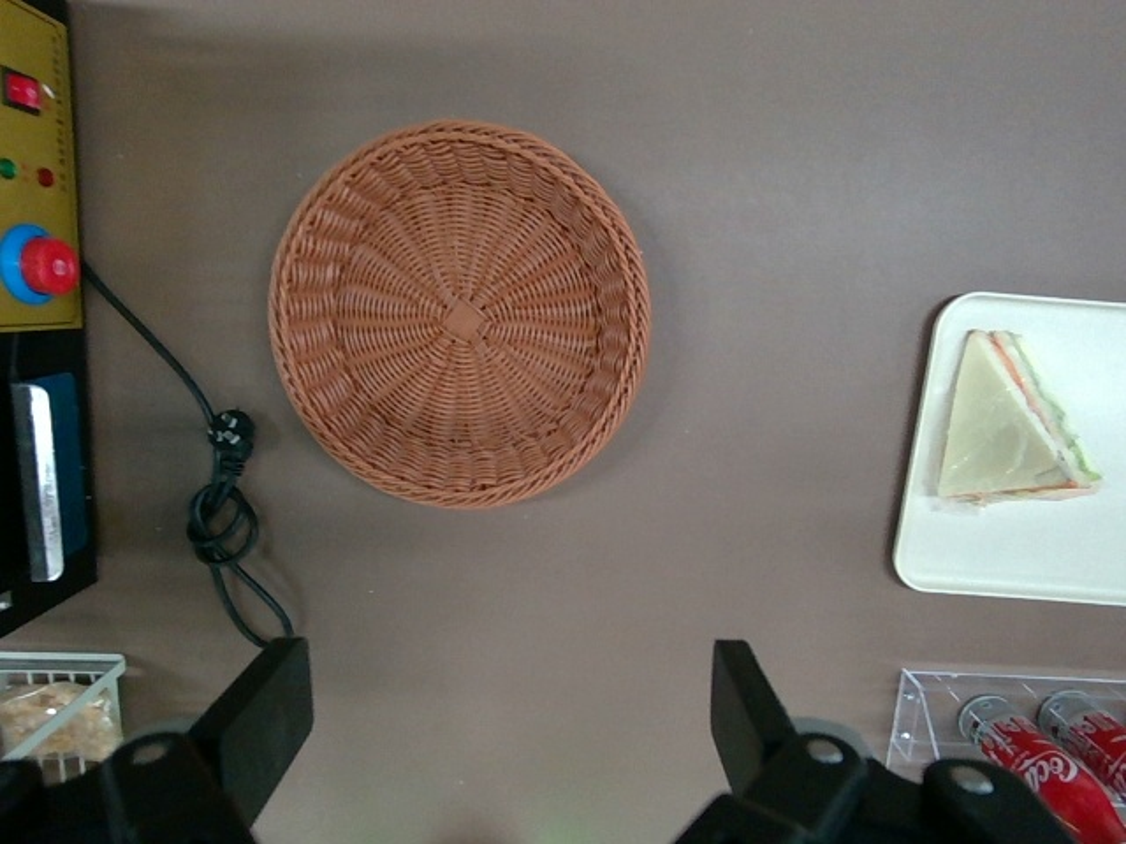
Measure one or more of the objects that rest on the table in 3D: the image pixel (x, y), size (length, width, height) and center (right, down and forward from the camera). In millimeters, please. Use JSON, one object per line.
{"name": "round wicker basket", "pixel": [460, 312], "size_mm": [283, 283, 58], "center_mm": [-79, -79, 549]}

